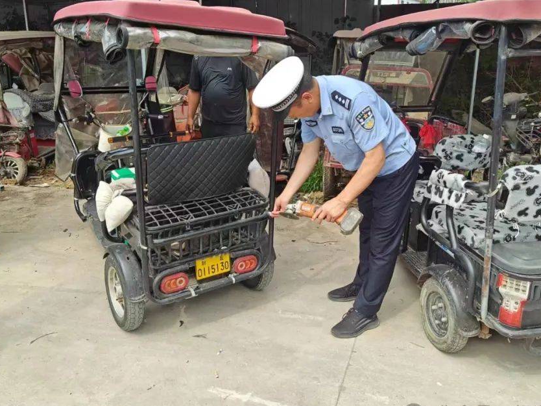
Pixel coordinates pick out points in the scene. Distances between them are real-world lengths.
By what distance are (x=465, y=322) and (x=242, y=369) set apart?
1.31 meters

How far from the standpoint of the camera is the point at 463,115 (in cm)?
938

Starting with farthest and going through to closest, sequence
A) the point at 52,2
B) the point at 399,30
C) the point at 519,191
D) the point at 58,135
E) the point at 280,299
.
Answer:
1. the point at 52,2
2. the point at 58,135
3. the point at 280,299
4. the point at 399,30
5. the point at 519,191

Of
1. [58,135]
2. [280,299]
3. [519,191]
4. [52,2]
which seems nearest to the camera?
[519,191]

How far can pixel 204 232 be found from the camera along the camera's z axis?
2841 millimetres

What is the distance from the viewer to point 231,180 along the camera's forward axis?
10.4ft

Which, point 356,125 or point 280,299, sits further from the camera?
point 280,299

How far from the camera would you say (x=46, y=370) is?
263cm

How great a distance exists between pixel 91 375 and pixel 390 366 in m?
1.75

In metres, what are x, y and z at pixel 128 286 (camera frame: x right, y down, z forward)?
(-0.89, 0.52, 2.79)

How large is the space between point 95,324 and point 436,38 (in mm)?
2865

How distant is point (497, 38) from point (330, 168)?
3289 millimetres

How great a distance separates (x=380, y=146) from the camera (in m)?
2.50

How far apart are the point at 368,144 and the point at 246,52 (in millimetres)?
985

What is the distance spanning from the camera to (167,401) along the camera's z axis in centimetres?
241

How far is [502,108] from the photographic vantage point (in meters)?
2.28

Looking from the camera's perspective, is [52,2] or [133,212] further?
[52,2]

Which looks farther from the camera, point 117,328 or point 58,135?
point 58,135

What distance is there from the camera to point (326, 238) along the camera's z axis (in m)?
4.68

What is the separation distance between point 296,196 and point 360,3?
788cm

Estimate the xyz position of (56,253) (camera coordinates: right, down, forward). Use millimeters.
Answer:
(-2041, 480, 4214)

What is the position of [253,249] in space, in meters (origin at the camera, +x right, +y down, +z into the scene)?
(-0.12, 0.33, 3.19)

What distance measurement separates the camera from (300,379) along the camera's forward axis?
8.52 ft
